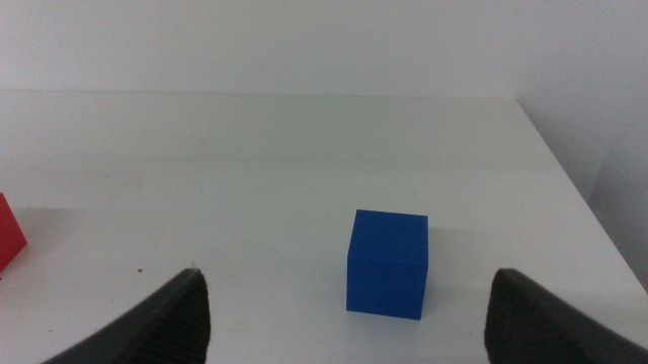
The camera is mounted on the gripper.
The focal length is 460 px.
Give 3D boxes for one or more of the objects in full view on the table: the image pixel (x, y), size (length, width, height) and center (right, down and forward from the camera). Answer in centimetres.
blue cube: [388, 254]; [4.8, 4.6, 5.7]; [4.2, 5.9, 31.1] cm

